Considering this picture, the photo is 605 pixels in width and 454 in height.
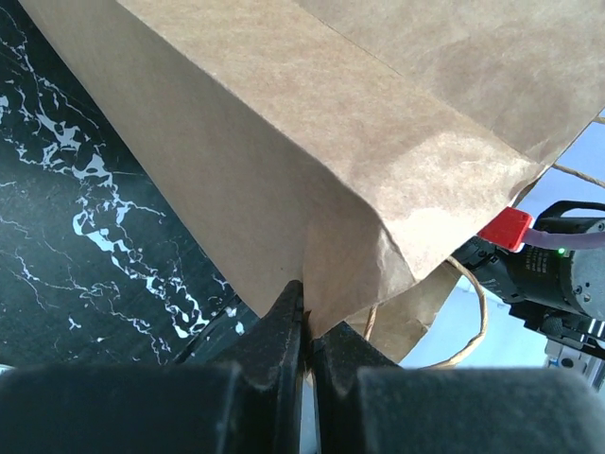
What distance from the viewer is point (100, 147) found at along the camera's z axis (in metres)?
0.37

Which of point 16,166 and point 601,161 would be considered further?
point 601,161

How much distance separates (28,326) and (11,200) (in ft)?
0.38

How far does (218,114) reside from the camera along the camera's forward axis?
0.362 ft

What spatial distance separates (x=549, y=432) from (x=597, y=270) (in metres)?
0.23

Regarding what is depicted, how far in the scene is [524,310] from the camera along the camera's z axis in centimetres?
30.7

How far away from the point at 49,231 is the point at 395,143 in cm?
35.7

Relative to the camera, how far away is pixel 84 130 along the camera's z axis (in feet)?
1.17

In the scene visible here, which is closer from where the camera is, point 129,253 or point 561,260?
point 561,260

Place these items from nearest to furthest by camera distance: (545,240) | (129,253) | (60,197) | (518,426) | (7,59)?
(518,426), (545,240), (7,59), (60,197), (129,253)

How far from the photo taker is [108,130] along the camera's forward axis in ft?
1.22

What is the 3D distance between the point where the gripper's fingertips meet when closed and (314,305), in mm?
44

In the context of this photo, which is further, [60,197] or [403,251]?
[60,197]

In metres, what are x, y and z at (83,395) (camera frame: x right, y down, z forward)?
(-0.017, 0.013, 0.031)

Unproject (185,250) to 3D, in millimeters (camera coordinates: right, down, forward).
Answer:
(-132, 26, 468)

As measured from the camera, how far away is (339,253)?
9.1 centimetres

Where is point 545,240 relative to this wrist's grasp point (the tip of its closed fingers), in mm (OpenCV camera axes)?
(126, -12, 60)

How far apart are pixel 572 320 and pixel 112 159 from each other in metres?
0.41

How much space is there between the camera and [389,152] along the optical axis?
9.1cm

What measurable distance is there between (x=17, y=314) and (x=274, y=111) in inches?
14.38

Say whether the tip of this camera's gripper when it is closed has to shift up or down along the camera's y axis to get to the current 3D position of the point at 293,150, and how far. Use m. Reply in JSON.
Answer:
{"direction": "up", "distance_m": 0.036}

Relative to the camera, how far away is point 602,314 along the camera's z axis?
21.6 centimetres

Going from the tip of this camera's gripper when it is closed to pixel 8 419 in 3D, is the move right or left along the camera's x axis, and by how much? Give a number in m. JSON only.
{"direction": "left", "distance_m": 0.023}

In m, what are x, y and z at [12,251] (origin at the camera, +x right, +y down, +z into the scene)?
(-0.239, 0.020, 0.339)

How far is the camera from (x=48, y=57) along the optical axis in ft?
1.06

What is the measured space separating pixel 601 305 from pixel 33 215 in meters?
0.41

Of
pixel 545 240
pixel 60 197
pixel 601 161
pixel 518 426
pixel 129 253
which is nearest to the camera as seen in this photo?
pixel 518 426
